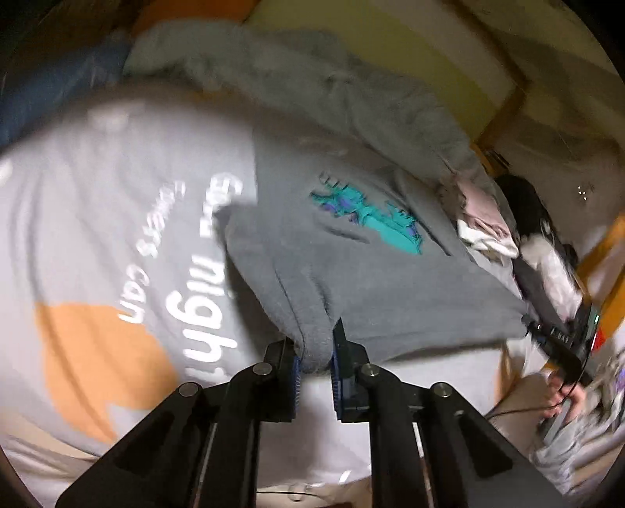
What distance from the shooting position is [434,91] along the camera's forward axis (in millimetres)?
915

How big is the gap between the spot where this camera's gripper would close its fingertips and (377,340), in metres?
0.065

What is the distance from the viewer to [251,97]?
502mm

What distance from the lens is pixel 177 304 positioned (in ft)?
0.490

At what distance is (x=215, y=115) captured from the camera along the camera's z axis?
0.356m

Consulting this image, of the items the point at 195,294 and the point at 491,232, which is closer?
the point at 195,294

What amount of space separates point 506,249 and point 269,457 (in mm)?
657

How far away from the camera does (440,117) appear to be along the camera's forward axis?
759 millimetres

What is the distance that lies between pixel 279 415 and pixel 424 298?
0.186 m

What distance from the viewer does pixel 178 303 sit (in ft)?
0.492

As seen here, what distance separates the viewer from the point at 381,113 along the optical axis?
0.588 meters

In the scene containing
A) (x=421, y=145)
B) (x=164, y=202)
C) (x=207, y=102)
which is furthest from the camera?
(x=421, y=145)

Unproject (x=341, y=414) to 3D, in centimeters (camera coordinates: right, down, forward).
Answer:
(1.0, 5.0, 6.7)

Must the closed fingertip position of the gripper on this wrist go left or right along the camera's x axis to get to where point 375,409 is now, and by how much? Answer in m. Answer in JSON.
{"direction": "right", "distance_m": 0.020}

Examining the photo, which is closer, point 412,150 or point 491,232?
point 491,232

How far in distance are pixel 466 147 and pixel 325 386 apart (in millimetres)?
1008

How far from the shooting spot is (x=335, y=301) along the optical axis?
15.7 cm

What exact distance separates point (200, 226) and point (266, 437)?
0.177 meters

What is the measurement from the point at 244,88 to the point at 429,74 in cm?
99.7

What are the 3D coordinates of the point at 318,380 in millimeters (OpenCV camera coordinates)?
(5, 89, 164)

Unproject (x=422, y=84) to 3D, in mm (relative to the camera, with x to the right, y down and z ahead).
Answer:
(500, -797, 780)

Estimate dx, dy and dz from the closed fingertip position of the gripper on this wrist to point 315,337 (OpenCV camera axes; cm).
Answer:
(0.2, -0.2, -3.0)

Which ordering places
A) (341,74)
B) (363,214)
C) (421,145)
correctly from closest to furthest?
(363,214) < (341,74) < (421,145)

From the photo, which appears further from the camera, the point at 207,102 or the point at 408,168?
the point at 408,168

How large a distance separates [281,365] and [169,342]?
0.096 metres

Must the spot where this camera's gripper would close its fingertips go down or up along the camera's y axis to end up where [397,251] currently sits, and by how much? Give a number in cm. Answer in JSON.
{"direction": "up", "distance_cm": 4.4}

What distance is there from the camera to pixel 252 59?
47.9cm
